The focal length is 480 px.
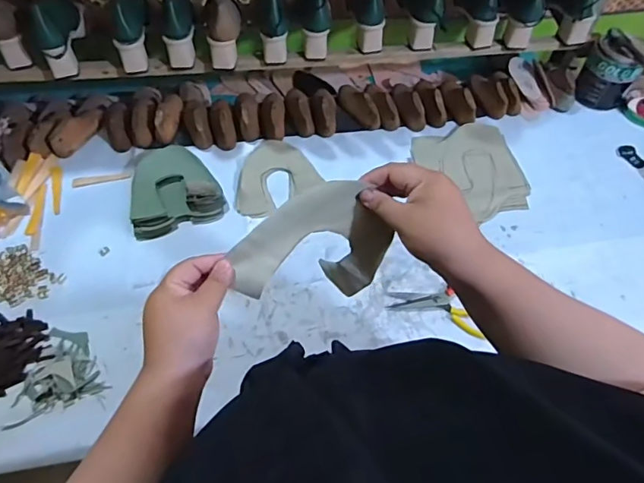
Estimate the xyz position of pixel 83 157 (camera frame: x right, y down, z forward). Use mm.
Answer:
(-501, -176, 990)

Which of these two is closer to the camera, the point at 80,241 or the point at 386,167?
the point at 386,167

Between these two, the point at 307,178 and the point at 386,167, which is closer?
the point at 386,167

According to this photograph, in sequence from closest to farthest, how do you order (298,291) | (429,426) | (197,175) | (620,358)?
1. (429,426)
2. (620,358)
3. (298,291)
4. (197,175)

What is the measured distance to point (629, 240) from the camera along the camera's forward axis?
2.937ft

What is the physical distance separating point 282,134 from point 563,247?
0.591 metres

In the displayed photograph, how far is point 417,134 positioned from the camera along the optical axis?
1034mm

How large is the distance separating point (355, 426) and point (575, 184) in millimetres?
862

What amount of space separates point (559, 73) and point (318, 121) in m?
0.559

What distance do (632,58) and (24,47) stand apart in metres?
1.224

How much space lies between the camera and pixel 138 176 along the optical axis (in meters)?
0.898

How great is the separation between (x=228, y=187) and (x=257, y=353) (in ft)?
1.132

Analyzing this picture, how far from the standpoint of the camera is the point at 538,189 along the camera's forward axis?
0.948 m

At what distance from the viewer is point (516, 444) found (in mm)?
259

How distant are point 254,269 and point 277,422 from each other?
179 millimetres

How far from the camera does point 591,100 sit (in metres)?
1.066

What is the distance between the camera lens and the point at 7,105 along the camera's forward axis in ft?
3.681

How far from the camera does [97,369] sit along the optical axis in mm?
744

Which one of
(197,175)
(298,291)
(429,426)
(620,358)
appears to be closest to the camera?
(429,426)

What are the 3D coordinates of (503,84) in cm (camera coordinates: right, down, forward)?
(39.3, -34.1, 103.7)

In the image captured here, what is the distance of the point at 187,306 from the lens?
427mm

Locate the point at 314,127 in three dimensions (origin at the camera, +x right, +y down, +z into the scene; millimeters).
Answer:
(-16, -246, 1029)

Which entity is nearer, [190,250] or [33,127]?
[190,250]
